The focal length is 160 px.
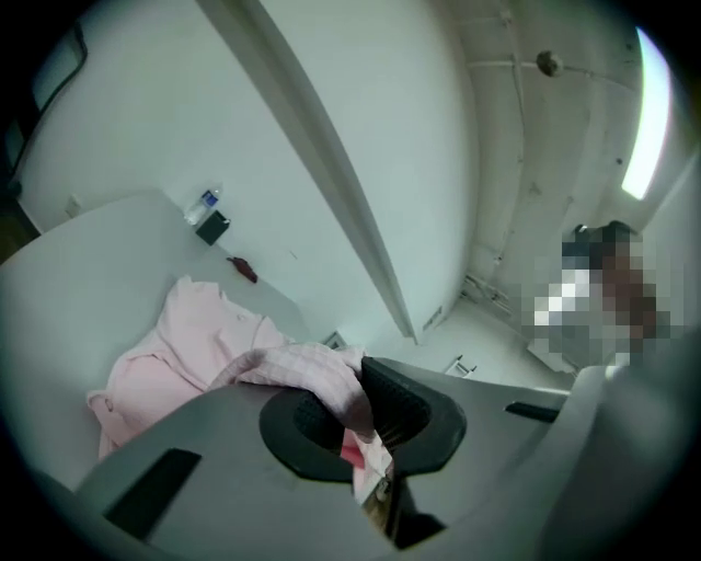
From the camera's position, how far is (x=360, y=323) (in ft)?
5.482

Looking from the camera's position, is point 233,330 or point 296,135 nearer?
point 233,330

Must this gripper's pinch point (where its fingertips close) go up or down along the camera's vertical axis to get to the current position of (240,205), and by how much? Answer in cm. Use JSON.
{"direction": "up", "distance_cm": 38.4}

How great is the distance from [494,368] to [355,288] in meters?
3.228

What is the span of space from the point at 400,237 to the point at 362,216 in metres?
0.312

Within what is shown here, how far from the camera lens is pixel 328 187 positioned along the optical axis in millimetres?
807

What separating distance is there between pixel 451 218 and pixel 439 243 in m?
0.283

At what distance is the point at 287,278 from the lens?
952mm

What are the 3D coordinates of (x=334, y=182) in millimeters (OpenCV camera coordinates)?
(-104, -520, 809)

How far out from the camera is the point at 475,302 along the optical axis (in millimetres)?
3078

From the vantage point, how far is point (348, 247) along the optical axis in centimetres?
109.1

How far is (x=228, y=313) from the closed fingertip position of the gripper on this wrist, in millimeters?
466

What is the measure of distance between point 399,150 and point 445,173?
0.575 meters

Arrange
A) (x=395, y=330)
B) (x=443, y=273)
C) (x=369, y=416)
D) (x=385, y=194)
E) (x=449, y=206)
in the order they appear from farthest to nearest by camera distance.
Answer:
(x=395, y=330) → (x=443, y=273) → (x=449, y=206) → (x=385, y=194) → (x=369, y=416)

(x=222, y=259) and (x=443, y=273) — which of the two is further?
(x=443, y=273)

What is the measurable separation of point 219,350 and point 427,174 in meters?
1.360

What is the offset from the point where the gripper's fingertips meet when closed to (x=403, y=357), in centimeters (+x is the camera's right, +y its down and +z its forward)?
(101.9, 158.0, 304.7)

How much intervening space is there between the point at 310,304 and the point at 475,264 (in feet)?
8.909

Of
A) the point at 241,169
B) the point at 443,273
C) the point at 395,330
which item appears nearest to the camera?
the point at 241,169

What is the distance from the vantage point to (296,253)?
0.905 m

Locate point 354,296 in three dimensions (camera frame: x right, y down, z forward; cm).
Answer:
(0.3, 14.6, 138.6)

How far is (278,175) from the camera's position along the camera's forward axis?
2.121 ft

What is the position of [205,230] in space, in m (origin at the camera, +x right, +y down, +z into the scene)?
(-0.600, -0.196, 0.520)

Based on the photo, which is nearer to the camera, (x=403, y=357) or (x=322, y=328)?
(x=322, y=328)

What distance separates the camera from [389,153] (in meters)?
0.738

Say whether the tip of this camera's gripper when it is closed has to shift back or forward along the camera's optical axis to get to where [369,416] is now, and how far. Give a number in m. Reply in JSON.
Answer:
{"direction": "back", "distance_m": 0.023}

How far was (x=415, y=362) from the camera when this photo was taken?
2.998 m
